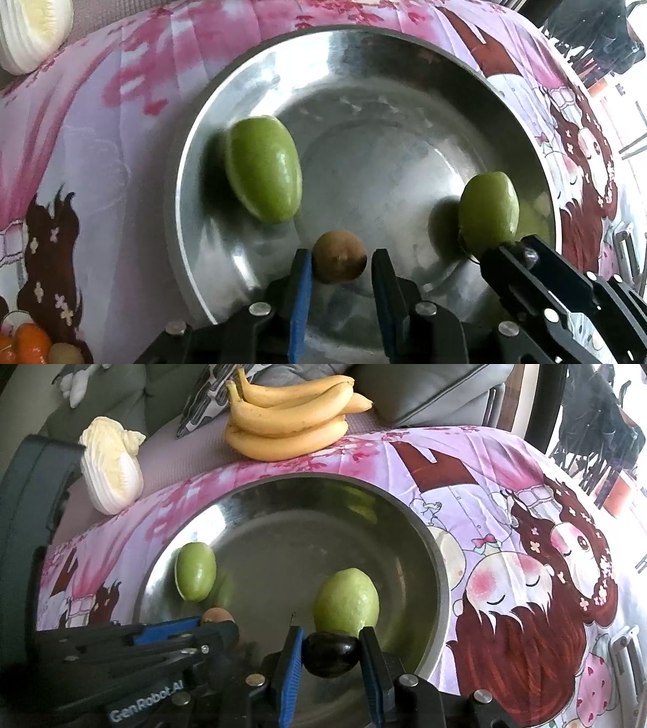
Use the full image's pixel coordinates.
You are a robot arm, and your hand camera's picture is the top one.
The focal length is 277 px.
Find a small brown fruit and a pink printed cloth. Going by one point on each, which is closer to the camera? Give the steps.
Small brown fruit: pixel (340, 257), depth: about 11.6 cm
Pink printed cloth: pixel (116, 112), depth: about 13.8 cm
Comparison: 11.6 < 13.8
Answer: small brown fruit
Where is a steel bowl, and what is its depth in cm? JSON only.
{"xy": [192, 166], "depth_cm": 12.0}
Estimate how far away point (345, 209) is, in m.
0.156
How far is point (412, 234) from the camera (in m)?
0.159
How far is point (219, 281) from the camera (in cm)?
11.2
